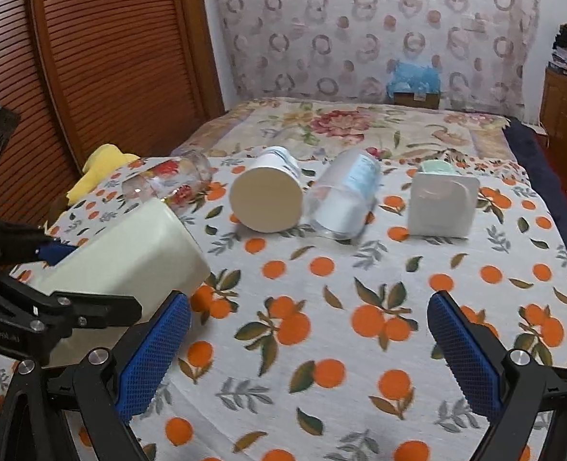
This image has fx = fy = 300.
In camera coordinates, pixel column 507, row 148 has a depth of 85.6 cm.
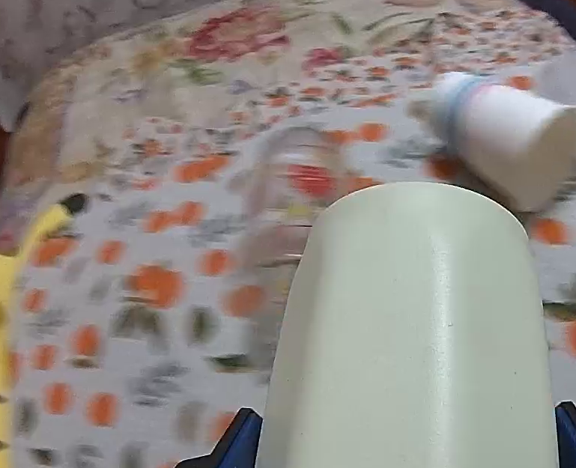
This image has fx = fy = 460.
In camera coordinates, pixel column 79, row 15 has a depth of 172.8 cm.
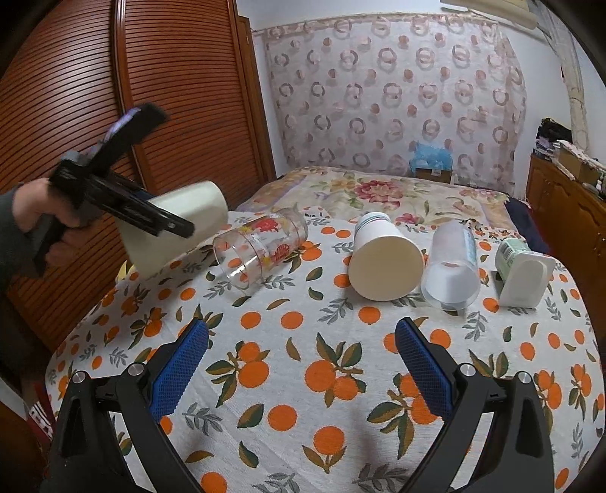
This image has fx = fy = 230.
In camera coordinates, pixel column 119, row 360 has a depth of 18.1 cm.
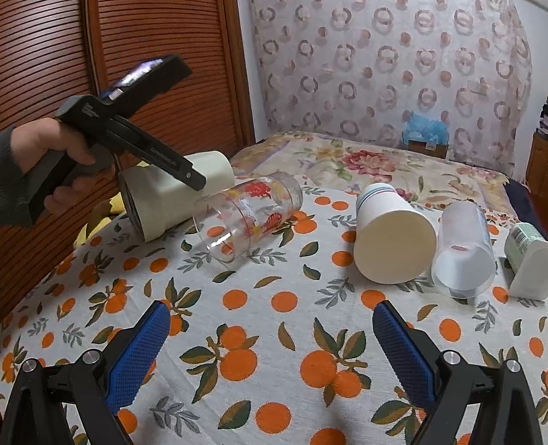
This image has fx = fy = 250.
In camera coordinates, pixel column 330, row 90 has a depth of 183.0 cm.
